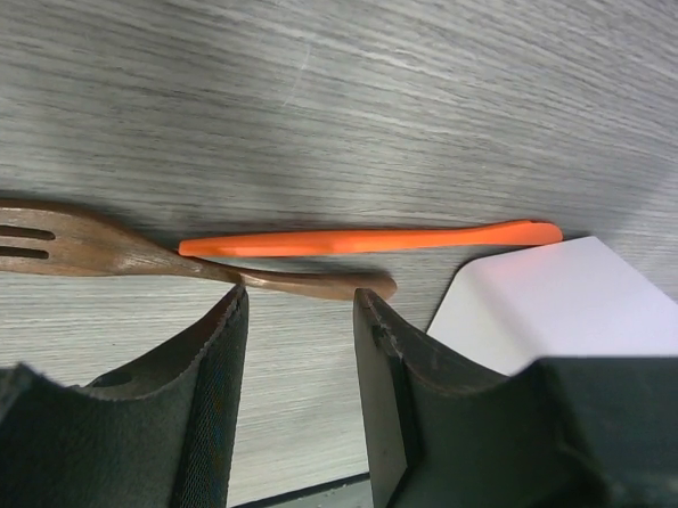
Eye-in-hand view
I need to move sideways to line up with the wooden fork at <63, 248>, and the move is 67 mm left.
